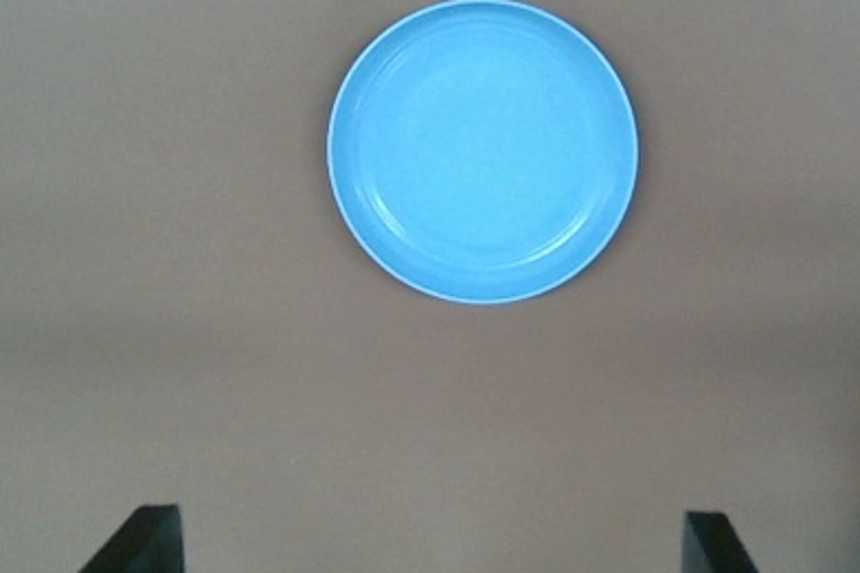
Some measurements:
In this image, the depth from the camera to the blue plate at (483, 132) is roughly 564 mm.
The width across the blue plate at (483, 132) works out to 201 mm.
